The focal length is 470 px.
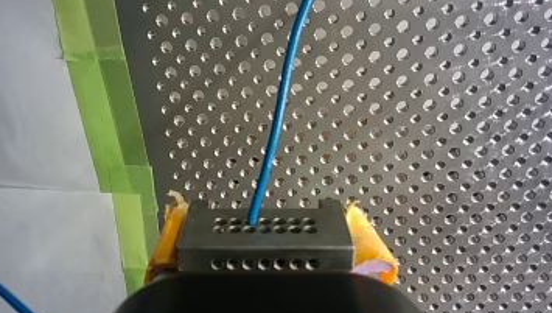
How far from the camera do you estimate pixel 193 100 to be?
0.38 m

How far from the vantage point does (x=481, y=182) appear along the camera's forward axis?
38.6 centimetres

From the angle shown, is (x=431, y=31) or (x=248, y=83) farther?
(x=248, y=83)

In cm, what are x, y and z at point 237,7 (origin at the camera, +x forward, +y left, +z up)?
(35.0, 2.9, 11.2)

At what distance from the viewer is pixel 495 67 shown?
35.2cm

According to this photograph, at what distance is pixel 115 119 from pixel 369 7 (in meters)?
0.22

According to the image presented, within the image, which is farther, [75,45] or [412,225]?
[412,225]

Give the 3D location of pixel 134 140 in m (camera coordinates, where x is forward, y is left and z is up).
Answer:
(0.397, 0.121, 0.013)

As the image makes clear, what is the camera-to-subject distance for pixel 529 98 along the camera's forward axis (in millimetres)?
358

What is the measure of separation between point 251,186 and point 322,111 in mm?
89

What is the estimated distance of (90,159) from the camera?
408mm

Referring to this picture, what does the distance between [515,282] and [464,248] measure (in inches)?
2.25

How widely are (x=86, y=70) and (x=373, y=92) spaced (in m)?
0.23

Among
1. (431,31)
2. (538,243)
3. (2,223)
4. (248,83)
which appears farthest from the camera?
(2,223)

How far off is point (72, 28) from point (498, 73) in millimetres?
327

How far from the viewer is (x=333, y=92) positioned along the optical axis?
0.37 metres

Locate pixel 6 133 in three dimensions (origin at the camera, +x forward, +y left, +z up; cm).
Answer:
(40.7, 23.8, 2.1)

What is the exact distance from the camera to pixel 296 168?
395mm

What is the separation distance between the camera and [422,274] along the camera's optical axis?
42.3cm

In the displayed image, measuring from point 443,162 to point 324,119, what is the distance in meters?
0.10

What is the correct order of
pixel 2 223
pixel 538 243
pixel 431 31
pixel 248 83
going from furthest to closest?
1. pixel 2 223
2. pixel 538 243
3. pixel 248 83
4. pixel 431 31

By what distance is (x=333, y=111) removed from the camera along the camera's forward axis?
374 mm
